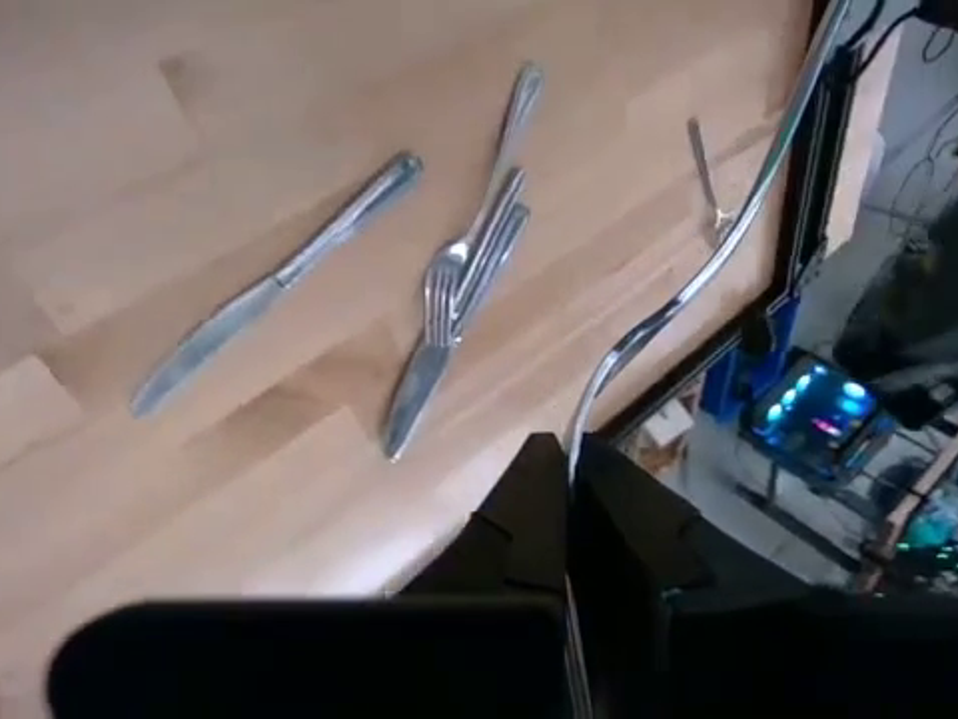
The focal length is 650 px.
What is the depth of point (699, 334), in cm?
74.1
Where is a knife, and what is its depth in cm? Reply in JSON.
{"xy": [280, 282], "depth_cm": 36.6}
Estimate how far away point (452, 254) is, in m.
0.439
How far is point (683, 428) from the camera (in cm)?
229.8
